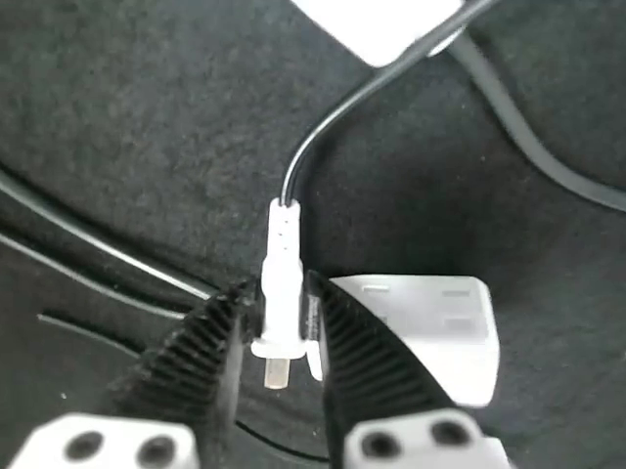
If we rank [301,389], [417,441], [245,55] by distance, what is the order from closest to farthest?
1. [417,441]
2. [245,55]
3. [301,389]

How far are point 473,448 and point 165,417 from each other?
0.05m

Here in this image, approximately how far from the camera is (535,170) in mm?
114

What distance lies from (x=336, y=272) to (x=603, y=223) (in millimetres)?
74

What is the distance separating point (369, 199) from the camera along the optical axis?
0.395 ft

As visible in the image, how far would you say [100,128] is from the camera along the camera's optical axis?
11.2 centimetres

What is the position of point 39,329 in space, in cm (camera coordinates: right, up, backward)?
(-9.2, -3.5, -15.4)

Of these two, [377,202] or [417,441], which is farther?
[377,202]

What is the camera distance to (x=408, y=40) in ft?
0.30

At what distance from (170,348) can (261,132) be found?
5.5cm

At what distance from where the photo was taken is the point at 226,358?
9.7 centimetres

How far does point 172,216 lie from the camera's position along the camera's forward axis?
126 millimetres

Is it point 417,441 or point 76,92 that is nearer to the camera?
point 417,441

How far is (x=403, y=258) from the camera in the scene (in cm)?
13.1

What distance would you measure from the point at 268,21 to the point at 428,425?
87 mm

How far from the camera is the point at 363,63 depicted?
3.99 inches

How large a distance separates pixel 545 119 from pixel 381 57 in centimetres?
4.4

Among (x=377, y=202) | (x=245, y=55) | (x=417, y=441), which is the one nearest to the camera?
(x=417, y=441)

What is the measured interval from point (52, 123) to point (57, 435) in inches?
2.95

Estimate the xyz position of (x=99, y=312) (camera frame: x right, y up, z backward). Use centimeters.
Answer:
(-6.9, -2.8, -14.8)

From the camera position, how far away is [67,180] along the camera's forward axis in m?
0.12

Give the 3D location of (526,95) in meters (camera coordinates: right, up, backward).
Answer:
(0.051, 0.031, -0.103)

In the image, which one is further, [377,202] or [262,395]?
[262,395]
